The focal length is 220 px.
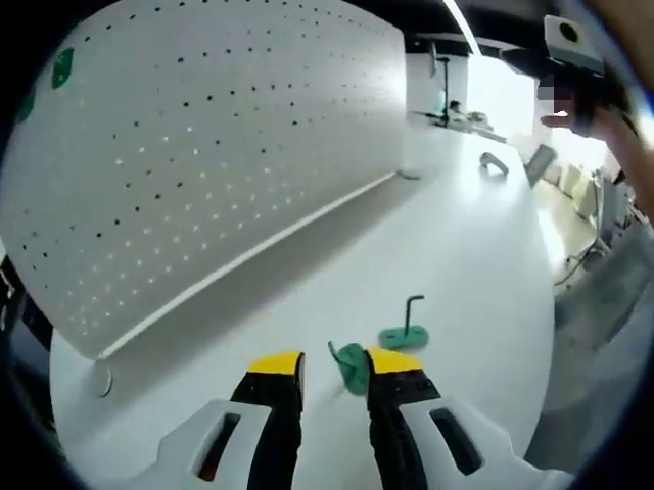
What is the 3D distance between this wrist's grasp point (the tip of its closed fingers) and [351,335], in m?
0.07

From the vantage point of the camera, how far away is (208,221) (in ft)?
0.70

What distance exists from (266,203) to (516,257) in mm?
367

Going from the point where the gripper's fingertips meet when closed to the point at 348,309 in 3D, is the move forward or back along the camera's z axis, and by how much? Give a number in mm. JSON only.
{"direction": "forward", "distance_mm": 81}

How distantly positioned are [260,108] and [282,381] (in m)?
0.25

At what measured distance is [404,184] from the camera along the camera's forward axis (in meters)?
0.44

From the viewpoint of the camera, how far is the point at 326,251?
276mm

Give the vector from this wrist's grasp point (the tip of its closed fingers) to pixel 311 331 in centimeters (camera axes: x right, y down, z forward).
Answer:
(-1.5, 2.4, 6.4)

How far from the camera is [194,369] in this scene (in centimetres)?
15.2

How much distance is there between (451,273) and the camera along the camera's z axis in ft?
0.75

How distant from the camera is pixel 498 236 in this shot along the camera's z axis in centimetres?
27.7

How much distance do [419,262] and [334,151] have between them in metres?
0.20

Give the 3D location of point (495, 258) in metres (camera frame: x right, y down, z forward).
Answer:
(0.230, 0.012, 0.239)

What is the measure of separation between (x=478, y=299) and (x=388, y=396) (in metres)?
0.20

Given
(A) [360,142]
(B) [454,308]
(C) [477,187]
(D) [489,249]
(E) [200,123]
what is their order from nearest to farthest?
1. (E) [200,123]
2. (B) [454,308]
3. (D) [489,249]
4. (A) [360,142]
5. (C) [477,187]

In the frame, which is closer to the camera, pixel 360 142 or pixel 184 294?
pixel 184 294

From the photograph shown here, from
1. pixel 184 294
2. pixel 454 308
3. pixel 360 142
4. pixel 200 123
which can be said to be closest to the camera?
pixel 200 123

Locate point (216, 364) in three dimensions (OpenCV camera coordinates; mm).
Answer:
(-104, 105, 158)

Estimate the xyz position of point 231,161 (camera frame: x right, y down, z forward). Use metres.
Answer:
(-0.106, -0.095, 0.203)

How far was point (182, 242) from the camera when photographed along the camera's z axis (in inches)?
7.72

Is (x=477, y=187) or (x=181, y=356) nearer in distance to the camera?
(x=181, y=356)

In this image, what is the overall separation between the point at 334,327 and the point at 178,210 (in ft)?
0.64

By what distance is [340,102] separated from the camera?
27.1cm

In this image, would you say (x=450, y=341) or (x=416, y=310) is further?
(x=416, y=310)

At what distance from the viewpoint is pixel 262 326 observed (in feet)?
0.64

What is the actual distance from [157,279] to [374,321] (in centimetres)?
23.6

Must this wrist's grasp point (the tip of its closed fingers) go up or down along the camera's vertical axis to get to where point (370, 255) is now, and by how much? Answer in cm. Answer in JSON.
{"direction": "up", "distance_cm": 4.3}
